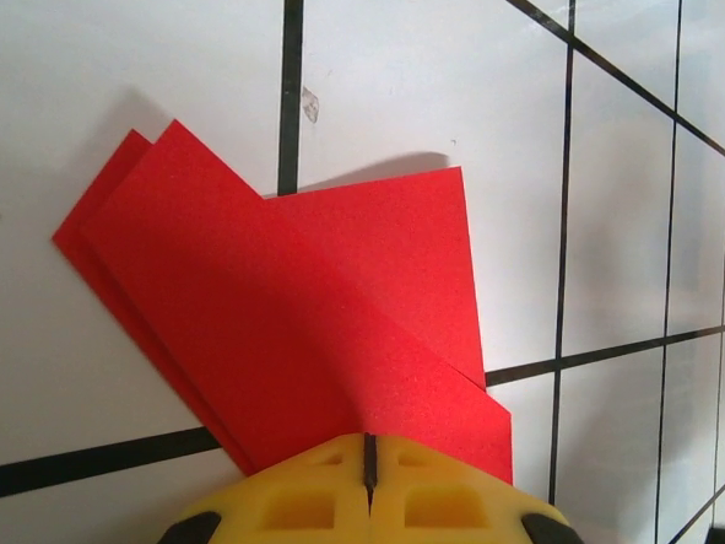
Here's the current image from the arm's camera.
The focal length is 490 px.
Prompt: What's the depth of pixel (211, 346) in this frame in mm? Reply in plain English.
Response: Somewhere near 74 mm.

Prompt: Find the distance between pixel (222, 499) and the camera. In mm, please. Reply in plain English.
Response: The depth is 67 mm.

Prompt: Which object lies further away from the lens, pixel (69, 39) or pixel (450, 37)? Reply in plain English.
Response: Pixel (450, 37), it's more distant.

Prompt: Checking: how far is pixel (245, 46) from my camera right now in mm? Reply in plain English.
Response: 78 mm.

Prompt: dist pixel (61, 408) to pixel (69, 39) in mm? Reply in plain English.
Response: Just about 47 mm.

Prompt: Estimate how far from the lens pixel (61, 408) is. In mm, please. Reply in plain English.
Response: Maybe 62 mm.

Prompt: camera to pixel (76, 52) distance pls
In mm, please. Reply in plain English.
Response: Roughly 63 mm.

Prompt: how far is pixel (76, 52) from pixel (222, 499) in real life
In mm, please. Reply in plain English.
Response: They're about 63 mm apart.

